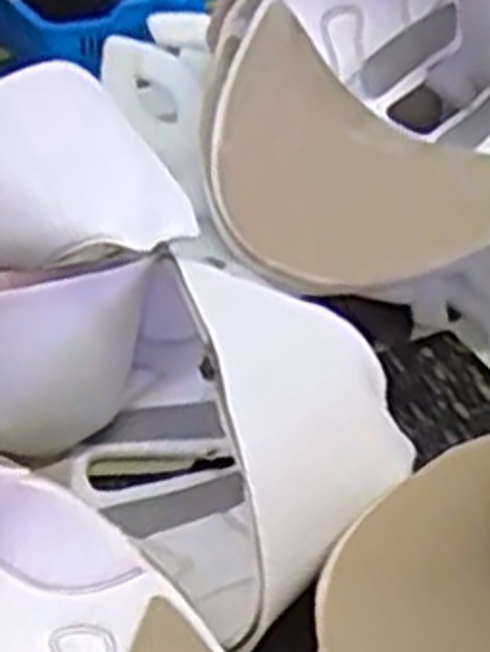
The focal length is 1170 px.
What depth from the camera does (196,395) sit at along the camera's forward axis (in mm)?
522

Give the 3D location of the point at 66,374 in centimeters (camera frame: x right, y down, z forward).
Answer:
(-7.4, 2.0, 48.1)

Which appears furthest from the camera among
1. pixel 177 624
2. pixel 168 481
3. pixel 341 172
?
pixel 341 172

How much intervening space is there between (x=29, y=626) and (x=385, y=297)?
25.5 cm

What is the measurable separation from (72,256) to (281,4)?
7.66 inches

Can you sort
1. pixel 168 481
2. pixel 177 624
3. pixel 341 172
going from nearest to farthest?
pixel 177 624
pixel 168 481
pixel 341 172

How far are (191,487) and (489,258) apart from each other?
0.708 feet

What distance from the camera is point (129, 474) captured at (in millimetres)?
500

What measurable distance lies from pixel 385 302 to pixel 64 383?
0.18 meters

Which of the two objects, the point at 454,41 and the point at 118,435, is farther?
the point at 454,41

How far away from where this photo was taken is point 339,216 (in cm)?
56.7

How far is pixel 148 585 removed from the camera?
0.41m

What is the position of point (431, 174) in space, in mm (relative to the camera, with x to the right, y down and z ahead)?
(86, -70, 571)

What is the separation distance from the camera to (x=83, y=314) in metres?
0.47

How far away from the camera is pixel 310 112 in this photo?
0.58 meters

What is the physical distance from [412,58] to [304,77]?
0.07 m

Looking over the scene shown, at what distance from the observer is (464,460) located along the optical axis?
446 mm

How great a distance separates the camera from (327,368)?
19.01 inches

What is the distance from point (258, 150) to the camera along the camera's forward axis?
1.886 feet

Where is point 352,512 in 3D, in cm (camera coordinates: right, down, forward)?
(4.0, 6.9, 43.6)

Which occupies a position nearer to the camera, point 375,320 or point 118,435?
point 118,435

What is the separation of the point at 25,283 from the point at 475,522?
19.2cm
